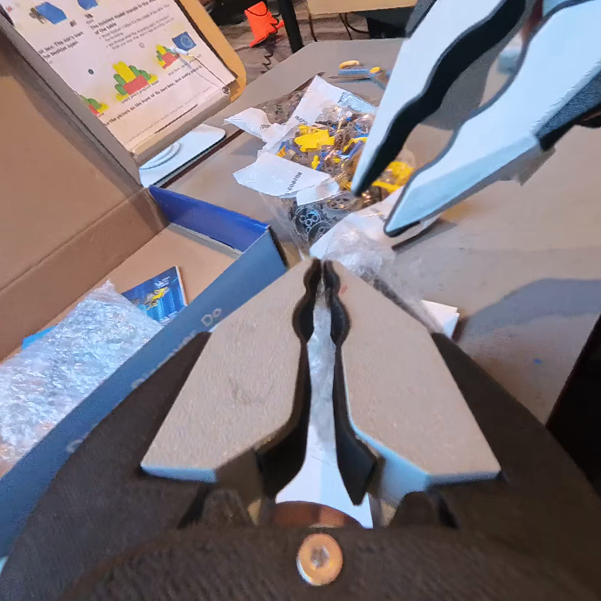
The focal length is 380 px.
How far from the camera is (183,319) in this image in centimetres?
31.3

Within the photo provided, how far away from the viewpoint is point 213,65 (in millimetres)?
600

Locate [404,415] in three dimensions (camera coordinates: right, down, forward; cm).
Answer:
(2.1, 2.3, 7.3)

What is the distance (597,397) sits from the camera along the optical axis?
0.980 ft

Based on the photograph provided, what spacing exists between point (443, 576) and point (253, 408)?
42mm

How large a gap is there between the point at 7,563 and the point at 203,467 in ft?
0.09

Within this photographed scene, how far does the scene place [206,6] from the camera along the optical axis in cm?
181.5

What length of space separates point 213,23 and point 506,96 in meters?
0.65

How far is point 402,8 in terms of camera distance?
0.73 meters

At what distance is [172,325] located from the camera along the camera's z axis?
0.31 metres

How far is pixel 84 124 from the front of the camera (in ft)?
1.50

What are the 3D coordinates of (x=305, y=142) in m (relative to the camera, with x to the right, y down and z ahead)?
(0.007, -0.176, 0.419)

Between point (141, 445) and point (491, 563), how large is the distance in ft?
0.19

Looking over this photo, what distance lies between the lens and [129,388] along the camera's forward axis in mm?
299

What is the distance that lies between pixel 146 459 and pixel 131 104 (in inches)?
23.47

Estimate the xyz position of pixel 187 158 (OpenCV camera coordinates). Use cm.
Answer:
(-18.8, -24.0, 64.7)

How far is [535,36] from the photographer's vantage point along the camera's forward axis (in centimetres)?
11.9
